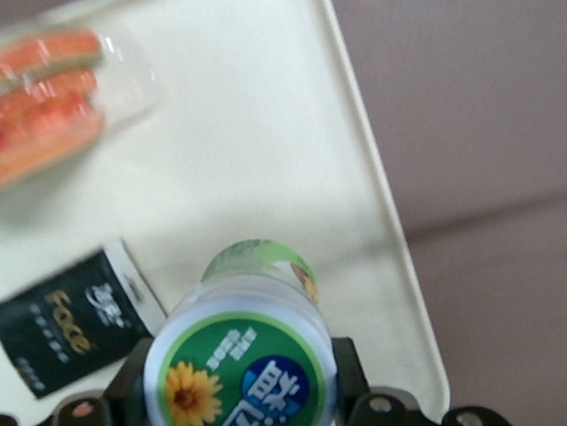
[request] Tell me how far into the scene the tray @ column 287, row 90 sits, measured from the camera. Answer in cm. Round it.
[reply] 24
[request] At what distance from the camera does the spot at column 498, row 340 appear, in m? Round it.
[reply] 0.26
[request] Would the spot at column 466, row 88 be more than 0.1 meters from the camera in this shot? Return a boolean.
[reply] true
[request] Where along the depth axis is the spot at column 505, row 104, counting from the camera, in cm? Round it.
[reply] 24
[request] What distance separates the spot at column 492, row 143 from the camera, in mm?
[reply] 239
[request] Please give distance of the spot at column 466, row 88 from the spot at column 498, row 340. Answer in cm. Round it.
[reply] 13
